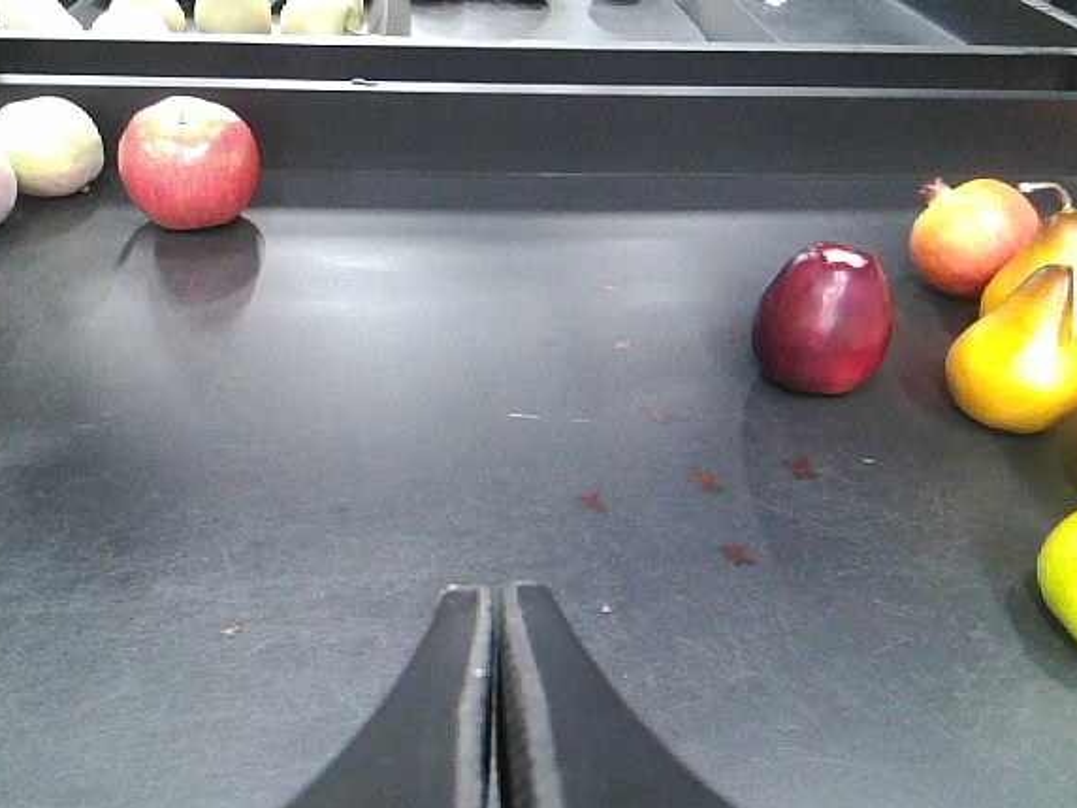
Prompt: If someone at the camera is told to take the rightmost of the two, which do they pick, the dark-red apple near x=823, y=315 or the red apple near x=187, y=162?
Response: the dark-red apple

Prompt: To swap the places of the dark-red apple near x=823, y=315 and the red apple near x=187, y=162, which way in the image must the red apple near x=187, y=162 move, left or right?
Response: right

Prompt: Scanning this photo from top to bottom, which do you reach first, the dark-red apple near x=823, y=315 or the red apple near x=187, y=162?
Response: the red apple

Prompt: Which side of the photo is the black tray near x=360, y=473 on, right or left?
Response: left

